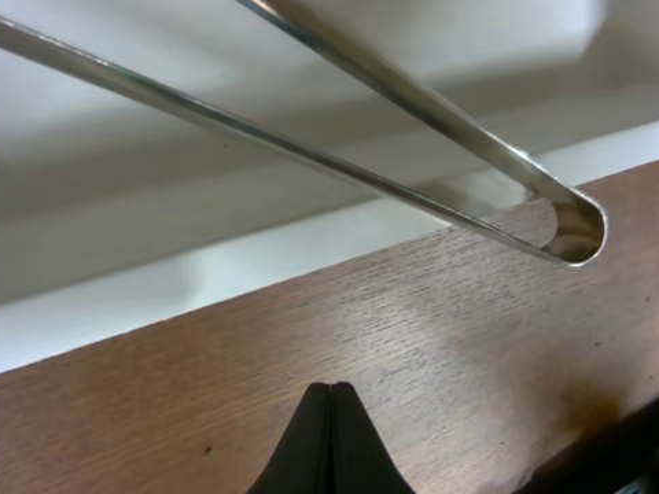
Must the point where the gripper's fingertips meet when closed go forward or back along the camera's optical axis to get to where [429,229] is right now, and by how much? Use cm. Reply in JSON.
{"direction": "forward", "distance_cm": 3.9}

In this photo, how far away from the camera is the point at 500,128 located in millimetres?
175

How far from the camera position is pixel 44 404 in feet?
0.504

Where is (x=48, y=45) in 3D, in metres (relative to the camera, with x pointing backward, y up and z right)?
(-0.126, 0.057, -0.080)

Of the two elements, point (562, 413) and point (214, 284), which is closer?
point (214, 284)

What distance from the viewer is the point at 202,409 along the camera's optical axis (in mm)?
178

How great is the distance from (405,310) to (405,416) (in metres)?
0.059

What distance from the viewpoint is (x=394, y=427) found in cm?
22.4

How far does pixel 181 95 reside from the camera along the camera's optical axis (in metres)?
0.143

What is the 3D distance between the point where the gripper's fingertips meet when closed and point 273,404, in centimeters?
10.5

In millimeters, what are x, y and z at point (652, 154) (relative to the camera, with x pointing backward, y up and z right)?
(-166, 35, 123)

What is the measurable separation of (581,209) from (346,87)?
0.091 metres

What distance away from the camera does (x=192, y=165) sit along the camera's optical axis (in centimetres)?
14.9

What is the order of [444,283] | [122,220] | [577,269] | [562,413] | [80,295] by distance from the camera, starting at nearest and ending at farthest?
[80,295]
[122,220]
[444,283]
[577,269]
[562,413]

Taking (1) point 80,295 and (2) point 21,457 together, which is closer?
(1) point 80,295

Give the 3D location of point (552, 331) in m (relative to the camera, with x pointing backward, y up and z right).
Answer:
(-0.254, -0.049, 0.128)

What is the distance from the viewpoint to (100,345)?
0.157 metres

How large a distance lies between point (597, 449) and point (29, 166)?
37.0 cm

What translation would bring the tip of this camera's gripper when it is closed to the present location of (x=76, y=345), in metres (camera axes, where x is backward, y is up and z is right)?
(-0.009, 0.011, -0.060)

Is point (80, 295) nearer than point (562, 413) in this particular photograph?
Yes

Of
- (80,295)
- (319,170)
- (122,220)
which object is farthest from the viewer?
(319,170)

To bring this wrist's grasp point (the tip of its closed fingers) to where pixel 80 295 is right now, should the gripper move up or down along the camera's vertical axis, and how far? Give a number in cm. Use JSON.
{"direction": "up", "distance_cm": 2.3}

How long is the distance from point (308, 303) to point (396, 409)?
7.9 cm

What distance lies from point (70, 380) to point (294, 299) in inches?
3.33

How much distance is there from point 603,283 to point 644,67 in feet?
0.395

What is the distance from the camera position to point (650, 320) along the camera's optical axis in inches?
11.50

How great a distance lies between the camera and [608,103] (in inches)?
7.47
